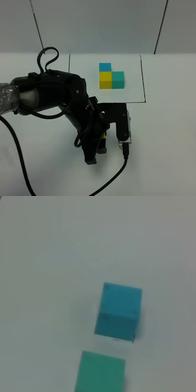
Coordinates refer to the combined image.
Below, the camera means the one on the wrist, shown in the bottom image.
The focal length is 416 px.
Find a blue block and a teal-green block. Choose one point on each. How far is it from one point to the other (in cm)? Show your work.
Blue block: at (120, 311), depth ≈ 39.6 cm
Teal-green block: at (99, 383), depth ≈ 34.9 cm
Difference across the image ≈ 6.5 cm
Depth difference = 39.6 - 34.9 = 4.7 cm
Distance = √(difference across the image² + depth difference²) = √(6.5² + 4.7²) = 8.0 cm
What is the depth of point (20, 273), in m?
0.467
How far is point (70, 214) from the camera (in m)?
0.540
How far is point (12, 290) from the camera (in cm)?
45.0
